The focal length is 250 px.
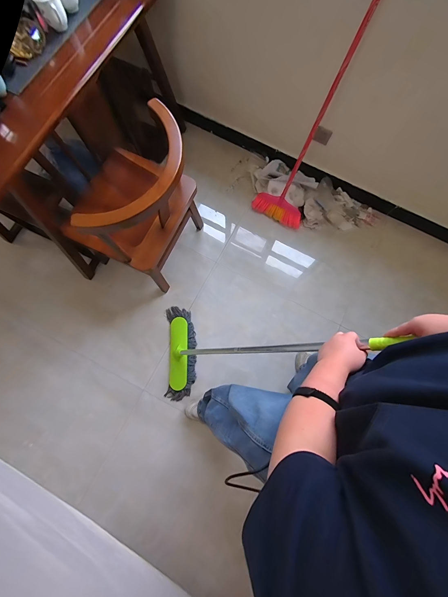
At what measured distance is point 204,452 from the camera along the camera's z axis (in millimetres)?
1211

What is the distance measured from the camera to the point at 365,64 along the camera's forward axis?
2.908 feet

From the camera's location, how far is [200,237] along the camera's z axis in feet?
4.649

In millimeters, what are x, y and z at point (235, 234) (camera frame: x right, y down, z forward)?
(131, -686, 2664)

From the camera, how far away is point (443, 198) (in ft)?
3.944

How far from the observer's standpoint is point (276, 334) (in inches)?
50.22

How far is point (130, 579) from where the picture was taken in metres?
0.592

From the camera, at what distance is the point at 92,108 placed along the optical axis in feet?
3.036

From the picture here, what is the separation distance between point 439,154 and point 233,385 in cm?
132.5

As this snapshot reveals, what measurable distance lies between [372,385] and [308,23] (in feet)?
4.172

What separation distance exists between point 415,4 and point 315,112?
19.29 inches

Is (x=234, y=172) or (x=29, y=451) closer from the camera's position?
(x=29, y=451)

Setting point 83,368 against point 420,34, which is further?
point 83,368

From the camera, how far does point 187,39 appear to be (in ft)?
3.803

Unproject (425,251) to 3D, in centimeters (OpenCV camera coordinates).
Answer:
(116.1, -26.8, 138.7)

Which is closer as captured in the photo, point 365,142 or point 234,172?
point 365,142

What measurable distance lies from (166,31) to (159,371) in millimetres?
1655

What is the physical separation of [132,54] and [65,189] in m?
0.694

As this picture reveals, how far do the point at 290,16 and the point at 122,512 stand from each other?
2.052 meters

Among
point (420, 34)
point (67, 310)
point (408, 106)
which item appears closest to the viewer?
point (420, 34)

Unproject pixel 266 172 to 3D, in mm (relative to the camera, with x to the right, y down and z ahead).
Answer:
(253, -736, 1437)

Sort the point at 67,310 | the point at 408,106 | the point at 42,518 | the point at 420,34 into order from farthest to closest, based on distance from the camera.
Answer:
the point at 67,310, the point at 408,106, the point at 420,34, the point at 42,518

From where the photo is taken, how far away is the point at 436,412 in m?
0.226
